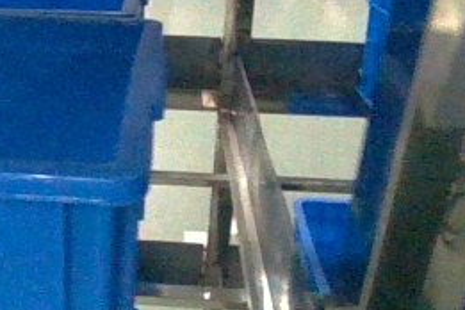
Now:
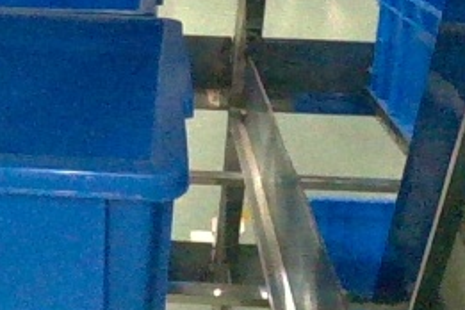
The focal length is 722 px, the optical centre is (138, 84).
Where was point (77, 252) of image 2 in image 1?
[39, 255]
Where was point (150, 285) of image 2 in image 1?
[113, 288]
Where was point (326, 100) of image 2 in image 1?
[316, 101]
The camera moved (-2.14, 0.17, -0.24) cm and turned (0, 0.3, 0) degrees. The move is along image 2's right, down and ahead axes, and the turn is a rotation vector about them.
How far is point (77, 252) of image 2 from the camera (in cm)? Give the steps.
Same point in image 1: (39, 255)
Lens distortion: small
Corrected for the turn = (39, 255) rotated by (0, -0.3, 0) degrees = (35, 255)
Shift in x = 35 − 77 = -42 px
Pixels from centre = 35 − 138 = -103 px
Depth = (focal length × move right − pixels from centre × move ahead) / shift = (722 × (-2.14) − (-103) × (-0.24)) / (-42) = (-1545.08 − 24.72) / (-42) = -1569.8 / (-42) = 37.4 cm
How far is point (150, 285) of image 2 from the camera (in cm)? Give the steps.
Same point in image 1: (113, 288)
Lens distortion: small
Corrected for the turn = (113, 288) rotated by (0, -0.3, 0) degrees = (109, 288)
Shift in x = 109 − 150 = -41 px
Pixels from centre = 109 − 138 = -29 px
Depth = (focal length × move right − pixels from centre × move ahead) / shift = (722 × (-2.14) − (-29) × (-0.24)) / (-41) = (-1545.08 − 6.96) / (-41) = -1552.04 / (-41) = 37.9 cm
